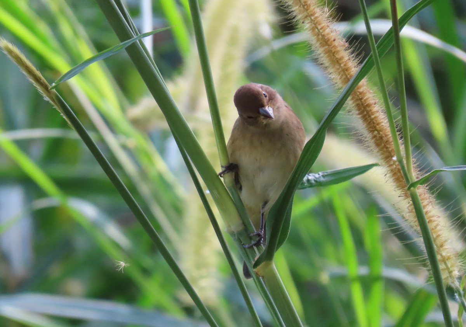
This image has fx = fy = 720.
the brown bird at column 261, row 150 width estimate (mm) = 43
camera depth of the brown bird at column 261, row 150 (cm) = 42
